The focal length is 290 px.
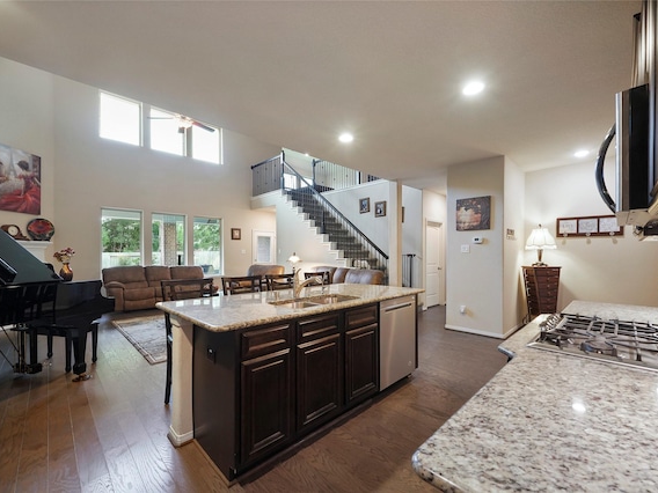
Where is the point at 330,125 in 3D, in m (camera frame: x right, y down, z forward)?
(0.02, -1.30, 3.16)

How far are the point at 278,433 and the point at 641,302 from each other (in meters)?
5.16

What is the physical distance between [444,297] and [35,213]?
8480mm

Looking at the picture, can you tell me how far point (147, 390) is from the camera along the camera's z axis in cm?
271

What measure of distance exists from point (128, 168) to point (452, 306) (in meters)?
7.81

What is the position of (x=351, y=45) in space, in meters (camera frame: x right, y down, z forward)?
(0.15, -1.31, 1.91)

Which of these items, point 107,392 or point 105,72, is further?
point 107,392

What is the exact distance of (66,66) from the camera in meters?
2.12

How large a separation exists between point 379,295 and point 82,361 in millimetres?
3003

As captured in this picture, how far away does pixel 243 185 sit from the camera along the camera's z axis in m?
9.28

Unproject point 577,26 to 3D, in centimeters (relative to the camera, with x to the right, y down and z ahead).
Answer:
(148, -131, 173)

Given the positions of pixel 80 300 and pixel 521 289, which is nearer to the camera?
pixel 80 300

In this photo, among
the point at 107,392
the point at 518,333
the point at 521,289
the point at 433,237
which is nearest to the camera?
the point at 518,333

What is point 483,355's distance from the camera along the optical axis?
351 centimetres

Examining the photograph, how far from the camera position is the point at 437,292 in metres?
6.79

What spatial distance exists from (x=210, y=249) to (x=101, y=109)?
13.5 feet

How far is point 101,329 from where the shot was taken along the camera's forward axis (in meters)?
4.80

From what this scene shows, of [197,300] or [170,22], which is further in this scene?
[197,300]

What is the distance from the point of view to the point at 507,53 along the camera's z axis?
1.98 m

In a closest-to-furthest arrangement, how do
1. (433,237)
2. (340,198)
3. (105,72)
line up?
(105,72) < (433,237) < (340,198)

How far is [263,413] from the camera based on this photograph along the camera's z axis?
5.66ft

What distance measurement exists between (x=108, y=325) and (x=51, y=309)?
2.70m

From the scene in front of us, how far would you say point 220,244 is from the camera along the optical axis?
8736 millimetres
